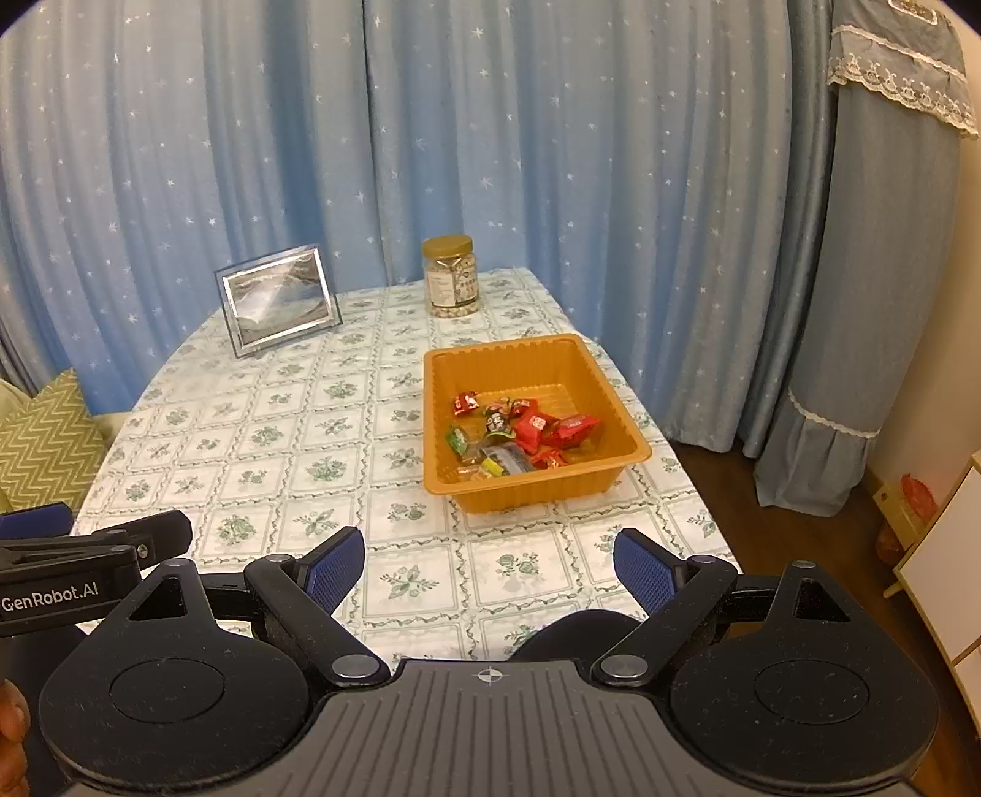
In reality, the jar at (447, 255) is 9.6 cm wide.
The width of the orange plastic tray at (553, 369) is 21.6 cm.
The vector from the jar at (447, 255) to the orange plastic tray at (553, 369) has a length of 32.0 cm.
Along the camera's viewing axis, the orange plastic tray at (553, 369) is 63.7 cm out.
